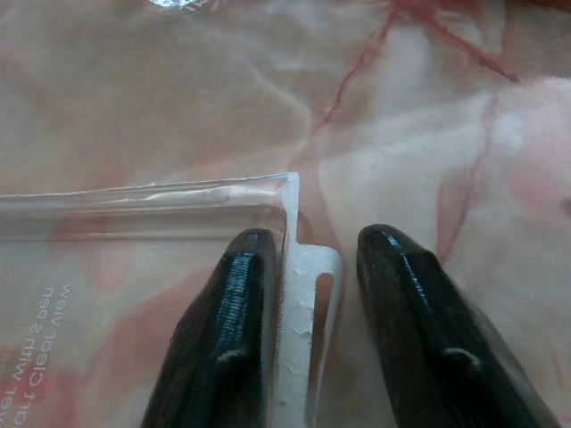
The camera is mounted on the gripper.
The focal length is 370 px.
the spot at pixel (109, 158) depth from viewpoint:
14.0 cm.
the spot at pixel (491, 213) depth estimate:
10.5 cm.
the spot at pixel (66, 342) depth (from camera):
11.3 cm.
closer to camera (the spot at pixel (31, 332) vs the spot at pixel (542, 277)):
The spot at pixel (542, 277).
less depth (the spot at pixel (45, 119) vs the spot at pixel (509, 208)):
The spot at pixel (509, 208).
